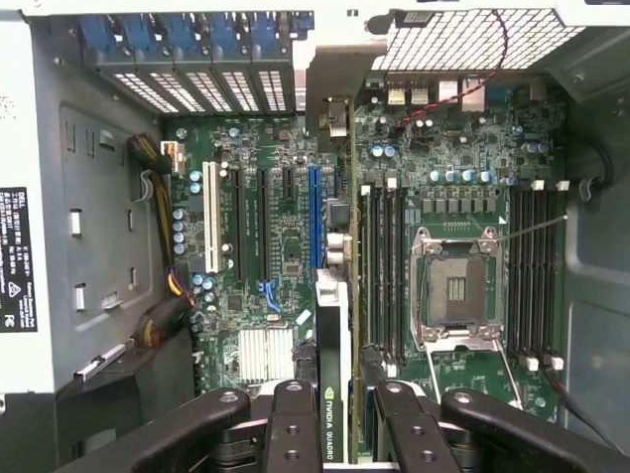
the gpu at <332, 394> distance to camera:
128 mm.
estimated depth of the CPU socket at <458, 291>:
323 mm.
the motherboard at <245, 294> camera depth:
319 mm.
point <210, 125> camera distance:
312 mm.
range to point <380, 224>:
318 mm.
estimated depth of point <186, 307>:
267 mm.
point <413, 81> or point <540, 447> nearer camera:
Point <540, 447>.
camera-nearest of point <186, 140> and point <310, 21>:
Point <310, 21>.
